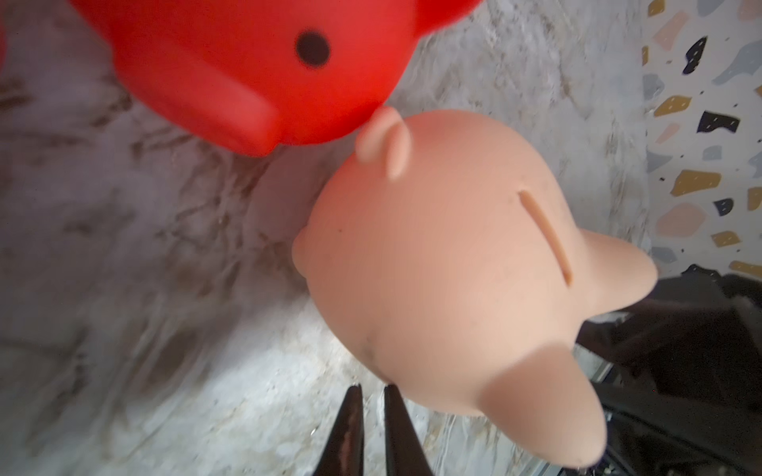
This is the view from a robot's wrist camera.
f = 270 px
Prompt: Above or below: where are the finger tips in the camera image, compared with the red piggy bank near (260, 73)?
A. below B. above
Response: A

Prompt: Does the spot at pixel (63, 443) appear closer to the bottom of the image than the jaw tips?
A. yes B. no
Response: A

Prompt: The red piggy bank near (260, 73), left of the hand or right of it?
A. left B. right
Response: A

